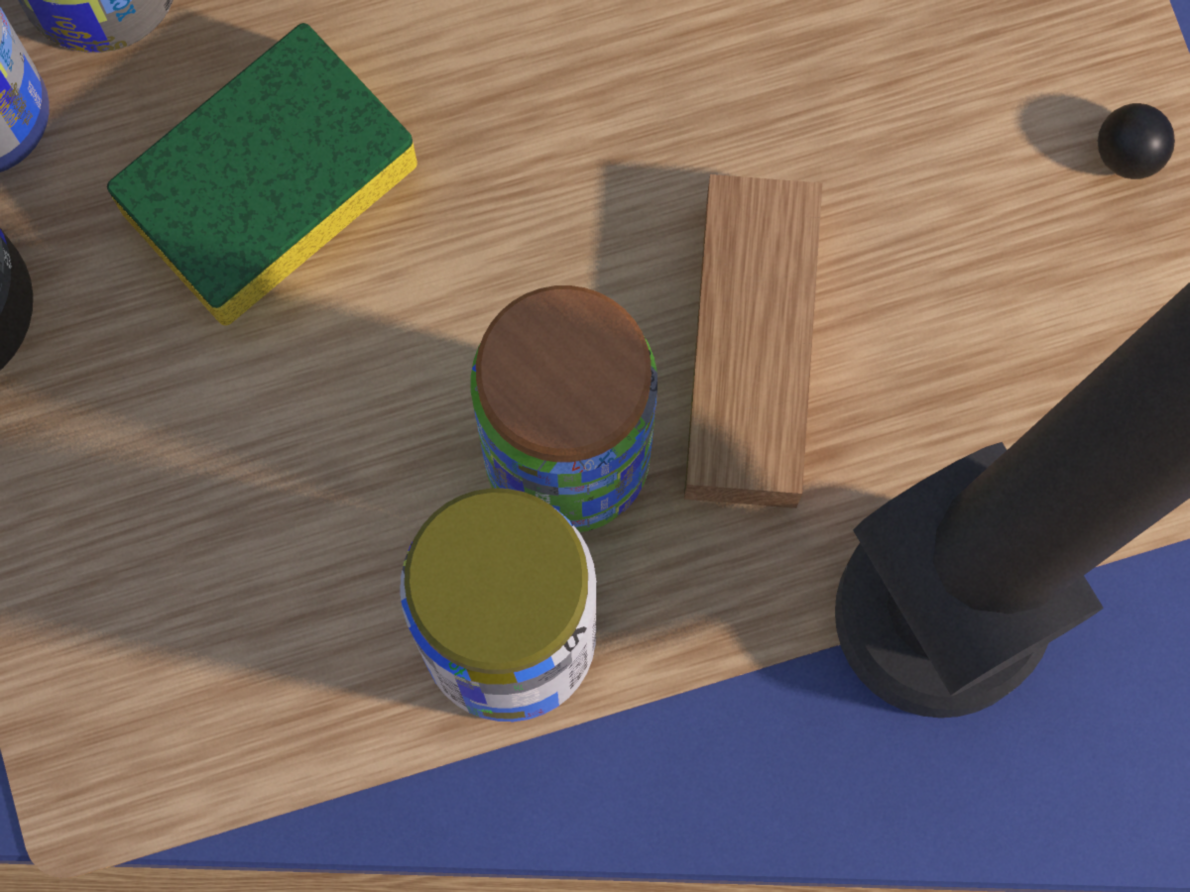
Operator: Between pixel (197, 177) and the ball located at (1135, 141), how far is it?
Robot: 37 centimeters.
Operator: How far apart are the jar located at (566, 402) and the sponge located at (264, 173) in real space, point to point?
Robot: 20 centimeters.
Operator: Which would the camera see as farther away: the jar located at (566, 402) or the ball located at (1135, 141)?
Robot: The ball.
Operator: What's the camera depth reading for the sponge located at (264, 173)?
Robot: 99 centimeters.
Operator: What's the z-distance of pixel (197, 177) from the camera?
Robot: 99 centimeters.
Operator: distance camera pixel (442, 265)
Robot: 102 centimeters.
Operator: Looking at this photo, what's the depth of pixel (887, 62)?
Robot: 104 centimeters.
Operator: Work out how far pixel (965, 684) is from the camera's viewpoint.
Robot: 86 centimeters.
